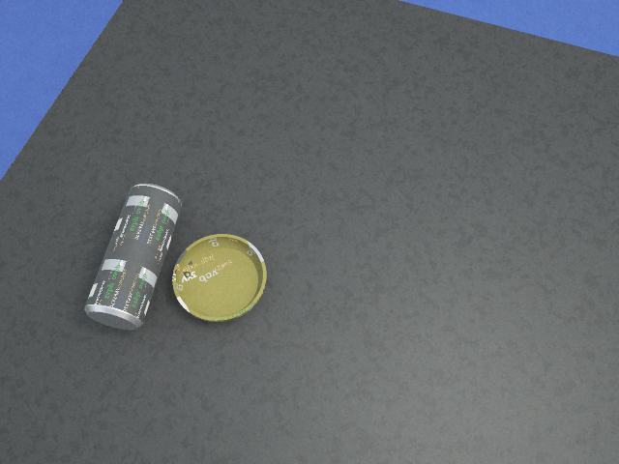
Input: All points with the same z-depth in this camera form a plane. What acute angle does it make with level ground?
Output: approximately 27°
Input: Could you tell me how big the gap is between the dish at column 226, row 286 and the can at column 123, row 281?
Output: approximately 0.012 m
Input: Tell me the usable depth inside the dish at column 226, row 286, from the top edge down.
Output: approximately 0.014 m
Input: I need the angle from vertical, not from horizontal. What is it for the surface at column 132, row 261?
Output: approximately 71°
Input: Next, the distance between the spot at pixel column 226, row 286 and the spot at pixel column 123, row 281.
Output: approximately 0.099 m
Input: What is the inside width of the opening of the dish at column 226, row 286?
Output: approximately 0.083 m
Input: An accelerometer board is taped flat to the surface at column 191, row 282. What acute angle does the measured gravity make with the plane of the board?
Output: approximately 90°
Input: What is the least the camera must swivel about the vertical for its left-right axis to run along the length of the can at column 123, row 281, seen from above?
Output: approximately 78°
